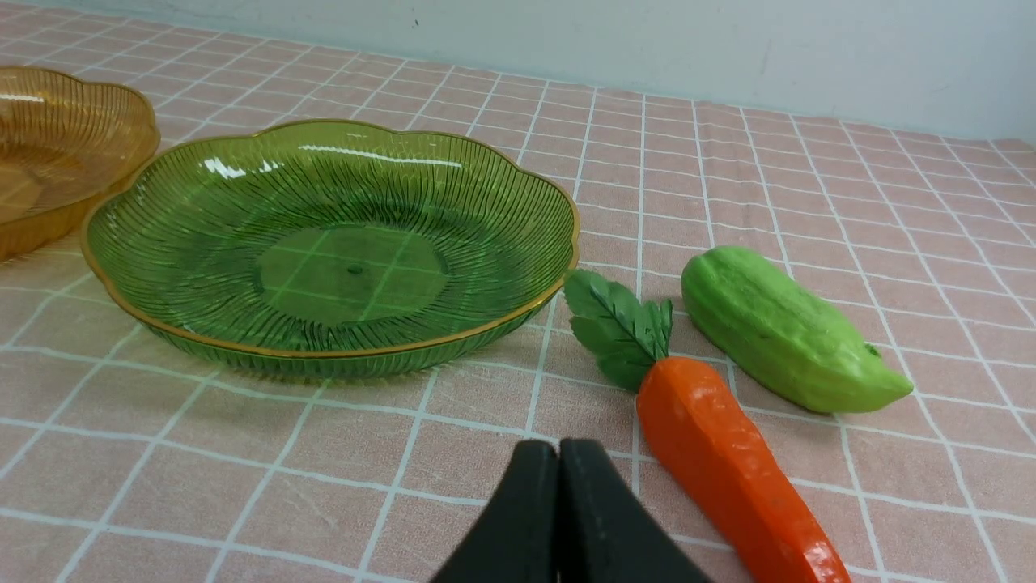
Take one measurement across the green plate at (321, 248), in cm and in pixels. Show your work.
True size ≈ 23.2 cm
Edge pixels: (81, 240), (576, 257)
Size in the image = √((576 − 81)² + (257 − 240)²) = 495 px
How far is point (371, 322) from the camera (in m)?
0.383
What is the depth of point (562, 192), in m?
0.431
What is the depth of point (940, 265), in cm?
50.1
